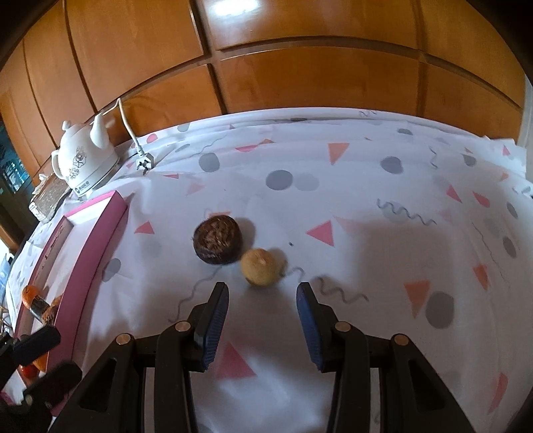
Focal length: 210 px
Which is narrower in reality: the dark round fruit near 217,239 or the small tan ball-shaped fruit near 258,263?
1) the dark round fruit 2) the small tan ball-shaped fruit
2
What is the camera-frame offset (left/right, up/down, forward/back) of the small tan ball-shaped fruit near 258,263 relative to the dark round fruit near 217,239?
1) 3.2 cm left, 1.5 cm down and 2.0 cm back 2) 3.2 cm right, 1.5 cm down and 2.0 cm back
2
